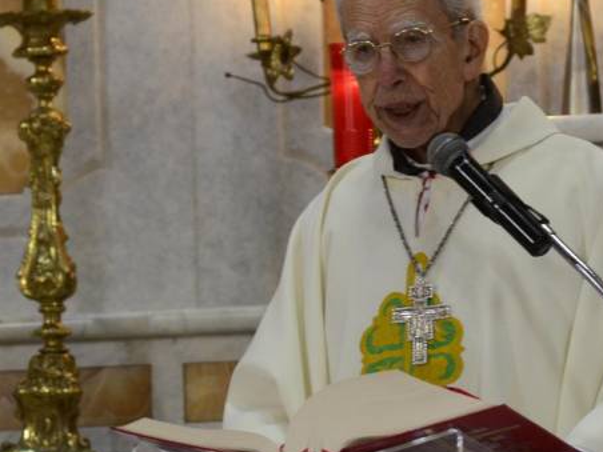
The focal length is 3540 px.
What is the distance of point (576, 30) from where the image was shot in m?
8.57

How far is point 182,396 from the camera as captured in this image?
9.21 metres

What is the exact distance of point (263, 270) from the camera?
32.2 ft

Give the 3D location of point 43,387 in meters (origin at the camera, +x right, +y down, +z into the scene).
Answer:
(-0.59, 0.37, 8.12)

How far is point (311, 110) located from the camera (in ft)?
32.0

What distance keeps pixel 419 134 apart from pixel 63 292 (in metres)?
2.35

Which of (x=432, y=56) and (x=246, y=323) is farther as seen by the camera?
(x=246, y=323)

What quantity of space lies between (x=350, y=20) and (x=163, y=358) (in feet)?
11.6

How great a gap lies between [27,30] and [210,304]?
2132 millimetres

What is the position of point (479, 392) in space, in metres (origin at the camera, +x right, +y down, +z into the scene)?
(0.30, 0.28, 5.89)

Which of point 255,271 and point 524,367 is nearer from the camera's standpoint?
point 524,367

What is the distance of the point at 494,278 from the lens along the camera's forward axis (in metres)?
6.00

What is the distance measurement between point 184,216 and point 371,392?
5925mm

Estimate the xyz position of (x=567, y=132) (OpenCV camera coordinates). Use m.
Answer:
(0.56, -0.20, 7.48)

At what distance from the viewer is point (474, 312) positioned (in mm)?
5990

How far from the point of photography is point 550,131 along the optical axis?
20.2ft

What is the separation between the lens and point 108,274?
988cm

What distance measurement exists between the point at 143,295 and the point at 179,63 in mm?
656

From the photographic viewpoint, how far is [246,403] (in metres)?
5.87

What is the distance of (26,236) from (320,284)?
3.77m

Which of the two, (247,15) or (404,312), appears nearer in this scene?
(404,312)
